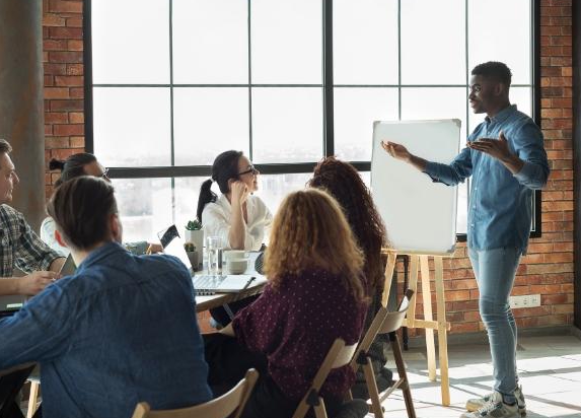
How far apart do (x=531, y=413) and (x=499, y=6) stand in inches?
110

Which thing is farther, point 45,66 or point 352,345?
point 45,66

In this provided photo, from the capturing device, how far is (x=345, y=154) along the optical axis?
5677mm

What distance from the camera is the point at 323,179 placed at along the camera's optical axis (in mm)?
3299

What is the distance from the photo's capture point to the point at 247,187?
443 centimetres

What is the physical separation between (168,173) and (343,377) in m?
2.86

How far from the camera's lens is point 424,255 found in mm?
4797

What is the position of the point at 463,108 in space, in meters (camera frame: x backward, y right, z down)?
(-5.83, 1.14, -0.67)

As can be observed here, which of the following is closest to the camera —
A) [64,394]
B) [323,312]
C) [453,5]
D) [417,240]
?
[64,394]

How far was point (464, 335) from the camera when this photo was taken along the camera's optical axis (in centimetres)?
576

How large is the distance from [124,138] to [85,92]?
351 mm

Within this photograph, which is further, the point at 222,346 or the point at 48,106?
the point at 48,106

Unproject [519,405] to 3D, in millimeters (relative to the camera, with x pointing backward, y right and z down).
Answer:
(-4144, 1074, 920)

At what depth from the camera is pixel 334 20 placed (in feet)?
18.3

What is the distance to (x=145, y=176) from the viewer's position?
5304 mm

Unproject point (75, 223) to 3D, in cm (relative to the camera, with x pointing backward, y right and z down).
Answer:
(-199, -49, 3)

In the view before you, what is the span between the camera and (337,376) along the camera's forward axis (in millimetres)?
2713

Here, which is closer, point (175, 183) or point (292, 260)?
point (292, 260)

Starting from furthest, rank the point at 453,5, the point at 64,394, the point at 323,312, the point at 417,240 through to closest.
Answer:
1. the point at 453,5
2. the point at 417,240
3. the point at 323,312
4. the point at 64,394

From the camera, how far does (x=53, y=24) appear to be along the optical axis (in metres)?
5.01

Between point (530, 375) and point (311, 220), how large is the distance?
2796 mm

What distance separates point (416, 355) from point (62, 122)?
255cm

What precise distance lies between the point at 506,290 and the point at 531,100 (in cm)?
222
